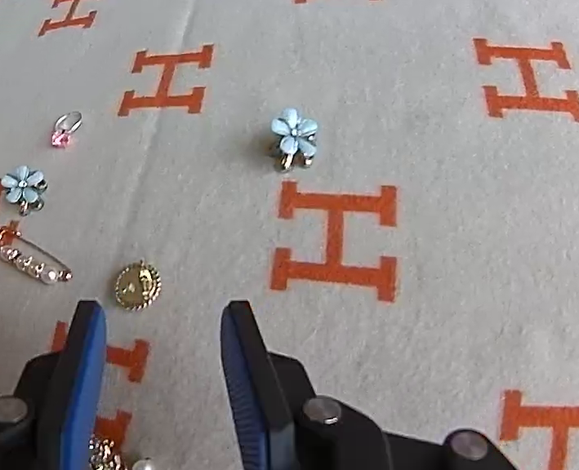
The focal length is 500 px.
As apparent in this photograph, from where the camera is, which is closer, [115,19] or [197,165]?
[197,165]

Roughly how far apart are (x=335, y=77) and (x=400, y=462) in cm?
17.3

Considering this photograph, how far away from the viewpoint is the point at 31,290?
0.653ft

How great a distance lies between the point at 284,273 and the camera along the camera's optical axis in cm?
18.2

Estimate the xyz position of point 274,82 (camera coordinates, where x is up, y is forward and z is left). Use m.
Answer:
(0.069, 0.220, 0.005)

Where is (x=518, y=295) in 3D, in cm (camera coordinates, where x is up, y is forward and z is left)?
(-2.2, 16.2, -8.2)

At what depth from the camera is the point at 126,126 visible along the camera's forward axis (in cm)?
22.6

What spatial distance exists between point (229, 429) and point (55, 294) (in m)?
0.096

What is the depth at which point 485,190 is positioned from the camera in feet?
0.590

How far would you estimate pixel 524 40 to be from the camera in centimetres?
20.2

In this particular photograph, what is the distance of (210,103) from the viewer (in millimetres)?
222

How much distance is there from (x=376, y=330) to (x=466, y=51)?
0.128m

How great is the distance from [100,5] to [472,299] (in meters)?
0.270

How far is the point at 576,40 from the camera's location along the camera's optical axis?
0.196 meters

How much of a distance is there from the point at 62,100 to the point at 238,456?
0.203m

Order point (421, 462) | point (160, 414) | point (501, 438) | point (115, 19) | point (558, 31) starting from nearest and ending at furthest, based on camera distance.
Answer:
point (421, 462), point (501, 438), point (160, 414), point (558, 31), point (115, 19)

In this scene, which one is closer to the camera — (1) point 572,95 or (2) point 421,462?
(2) point 421,462

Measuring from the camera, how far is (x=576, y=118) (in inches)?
7.16

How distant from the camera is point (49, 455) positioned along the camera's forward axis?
2.62 inches

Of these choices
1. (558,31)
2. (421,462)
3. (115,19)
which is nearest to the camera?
(421,462)

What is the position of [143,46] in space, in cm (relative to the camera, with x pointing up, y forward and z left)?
(10.3, 24.9, 7.7)

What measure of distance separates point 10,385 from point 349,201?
159mm

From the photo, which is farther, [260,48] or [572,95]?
[260,48]
